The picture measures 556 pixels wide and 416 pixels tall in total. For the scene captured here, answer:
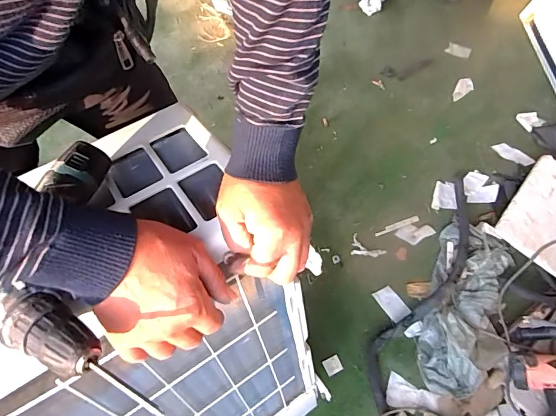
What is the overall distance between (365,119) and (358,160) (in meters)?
0.190

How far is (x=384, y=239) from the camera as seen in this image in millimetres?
1291

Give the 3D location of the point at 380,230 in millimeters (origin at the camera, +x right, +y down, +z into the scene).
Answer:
(323, 68, 1296)

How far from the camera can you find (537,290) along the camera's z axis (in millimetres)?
1209

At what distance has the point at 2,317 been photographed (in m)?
0.319

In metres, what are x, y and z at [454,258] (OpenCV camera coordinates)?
(0.532, 0.150, 1.246)

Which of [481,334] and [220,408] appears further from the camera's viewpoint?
[481,334]

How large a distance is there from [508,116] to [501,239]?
0.570 meters

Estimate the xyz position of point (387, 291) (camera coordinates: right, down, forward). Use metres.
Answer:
(0.320, 0.241, 1.212)

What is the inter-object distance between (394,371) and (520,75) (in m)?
1.267

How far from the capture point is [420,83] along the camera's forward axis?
1.584m

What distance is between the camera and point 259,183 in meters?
0.383

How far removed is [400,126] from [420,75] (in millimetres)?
283

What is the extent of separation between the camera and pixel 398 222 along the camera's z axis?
1313 millimetres

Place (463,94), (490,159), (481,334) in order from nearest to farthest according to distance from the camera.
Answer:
1. (481,334)
2. (490,159)
3. (463,94)

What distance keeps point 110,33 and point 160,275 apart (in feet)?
0.796

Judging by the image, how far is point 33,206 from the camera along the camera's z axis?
285 mm

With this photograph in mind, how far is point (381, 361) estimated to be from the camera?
45.17 inches

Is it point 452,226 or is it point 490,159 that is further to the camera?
point 490,159

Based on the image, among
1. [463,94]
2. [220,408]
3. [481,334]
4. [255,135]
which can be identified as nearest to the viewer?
[255,135]

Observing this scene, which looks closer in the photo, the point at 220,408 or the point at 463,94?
the point at 220,408

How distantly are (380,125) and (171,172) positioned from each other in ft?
3.791

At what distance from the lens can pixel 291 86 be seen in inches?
13.90
